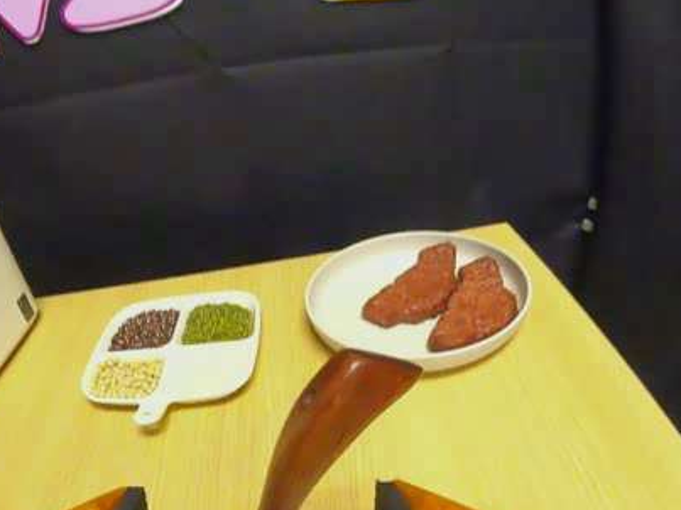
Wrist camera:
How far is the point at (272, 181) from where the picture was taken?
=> ~680 millimetres
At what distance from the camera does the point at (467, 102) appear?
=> ~682 millimetres
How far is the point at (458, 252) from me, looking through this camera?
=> ~520 millimetres
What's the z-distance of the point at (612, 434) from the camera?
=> ~308 millimetres
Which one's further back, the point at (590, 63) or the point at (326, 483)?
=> The point at (590, 63)
